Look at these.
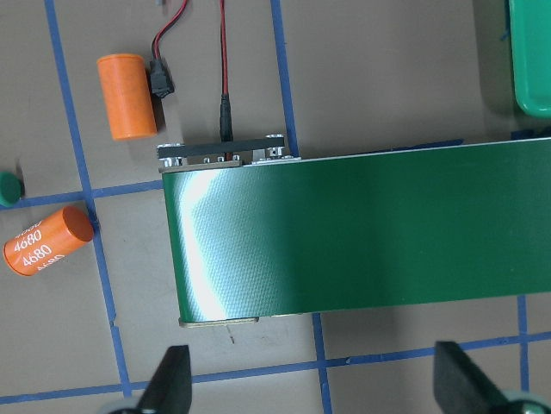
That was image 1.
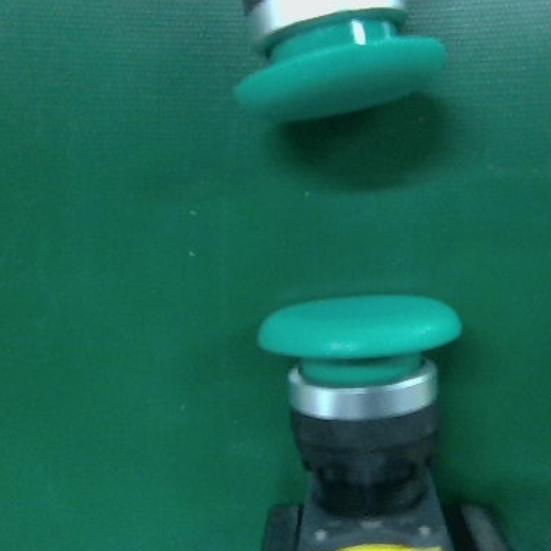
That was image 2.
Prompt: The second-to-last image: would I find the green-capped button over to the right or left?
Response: Left

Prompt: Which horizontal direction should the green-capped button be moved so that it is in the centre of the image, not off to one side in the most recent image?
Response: Left

